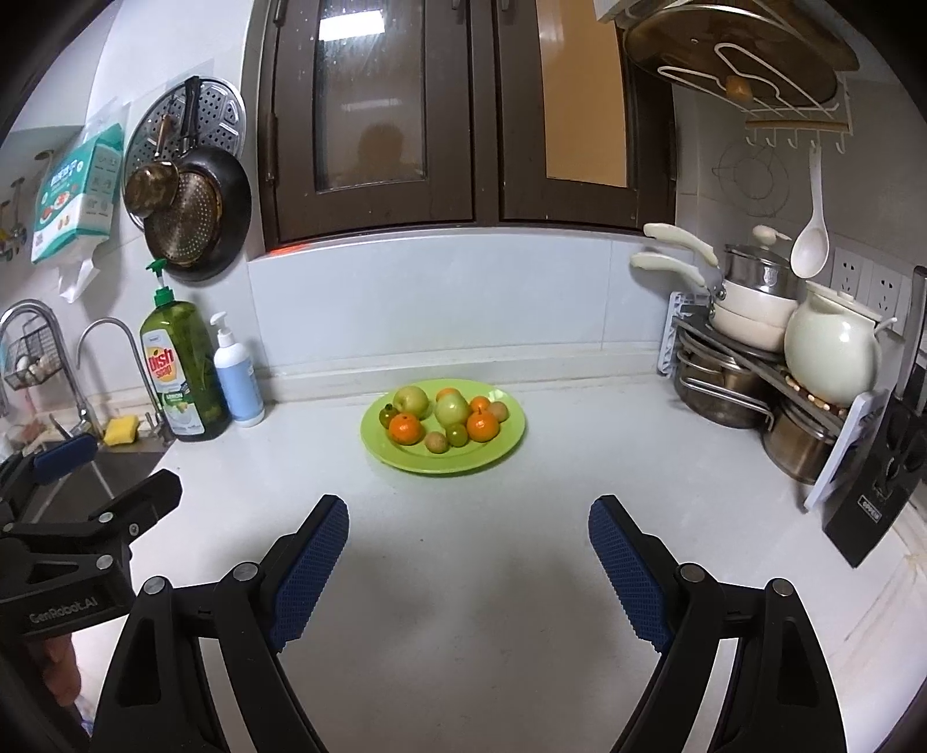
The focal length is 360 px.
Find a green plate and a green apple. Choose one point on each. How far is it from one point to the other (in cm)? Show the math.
Green plate: at (413, 459), depth ≈ 41.9 cm
Green apple: at (410, 398), depth ≈ 48.2 cm
Gap across the image ≈ 7.3 cm
Depth gap = 48.2 − 41.9 = 6.3 cm
Distance = √(gap across the image² + depth gap²) = √(7.3² + 6.3²) = 9.6 cm
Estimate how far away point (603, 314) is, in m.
0.581
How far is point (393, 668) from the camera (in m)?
0.212
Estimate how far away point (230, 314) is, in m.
0.498
